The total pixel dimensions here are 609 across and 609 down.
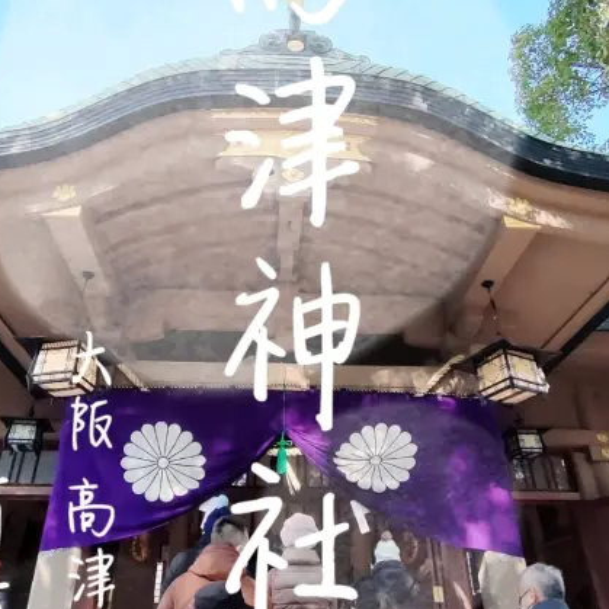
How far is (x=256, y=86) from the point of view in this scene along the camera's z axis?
175 inches

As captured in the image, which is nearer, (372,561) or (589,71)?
(372,561)

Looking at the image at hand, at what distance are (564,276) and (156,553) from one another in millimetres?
5338

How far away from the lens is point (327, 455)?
17.6 ft

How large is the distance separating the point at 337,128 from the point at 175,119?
1204 millimetres

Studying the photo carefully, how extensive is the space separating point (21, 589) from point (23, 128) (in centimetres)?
824

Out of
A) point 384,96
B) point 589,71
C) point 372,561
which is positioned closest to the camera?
point 384,96

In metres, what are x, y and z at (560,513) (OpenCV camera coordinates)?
(2.86, 2.32, 7.45)

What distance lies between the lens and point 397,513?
17.1 ft

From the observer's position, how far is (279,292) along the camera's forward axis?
19.7ft

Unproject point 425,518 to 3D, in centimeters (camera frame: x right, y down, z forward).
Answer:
(95, 169, 524)

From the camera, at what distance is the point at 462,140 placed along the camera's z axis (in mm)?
4680

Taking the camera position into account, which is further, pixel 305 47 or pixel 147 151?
pixel 305 47

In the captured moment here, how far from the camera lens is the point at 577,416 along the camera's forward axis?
7.38m

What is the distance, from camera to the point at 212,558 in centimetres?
567

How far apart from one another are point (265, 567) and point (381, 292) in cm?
278

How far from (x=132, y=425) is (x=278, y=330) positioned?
1.66 m

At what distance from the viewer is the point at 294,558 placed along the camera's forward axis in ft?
18.8

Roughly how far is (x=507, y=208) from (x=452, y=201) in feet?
1.44

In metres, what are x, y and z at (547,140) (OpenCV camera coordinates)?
(1.85, -1.26, 4.84)

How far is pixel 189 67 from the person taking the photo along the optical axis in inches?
224

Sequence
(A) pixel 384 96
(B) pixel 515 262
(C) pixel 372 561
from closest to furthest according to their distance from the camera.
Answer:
(A) pixel 384 96
(B) pixel 515 262
(C) pixel 372 561
